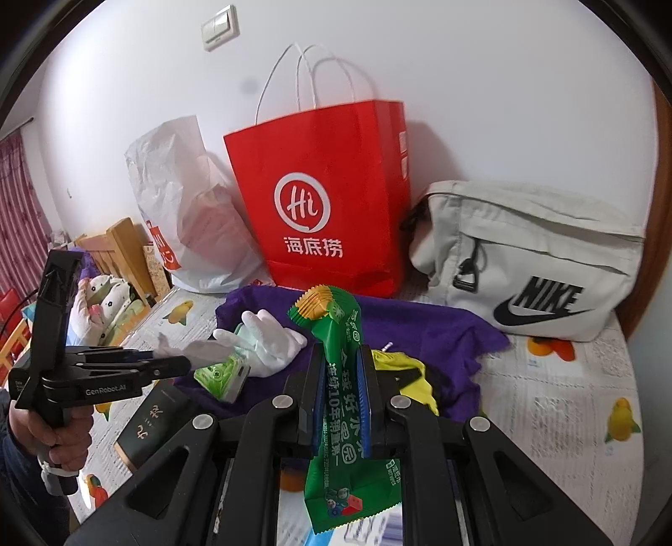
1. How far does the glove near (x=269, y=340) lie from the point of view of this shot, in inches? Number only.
11.8
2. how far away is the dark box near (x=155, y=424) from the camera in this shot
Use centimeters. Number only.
19.1
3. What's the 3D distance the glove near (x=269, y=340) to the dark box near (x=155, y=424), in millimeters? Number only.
174
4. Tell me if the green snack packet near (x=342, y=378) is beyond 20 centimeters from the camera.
no
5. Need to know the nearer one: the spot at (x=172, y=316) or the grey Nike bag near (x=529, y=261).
grey Nike bag near (x=529, y=261)
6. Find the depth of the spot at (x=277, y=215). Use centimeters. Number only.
35.2
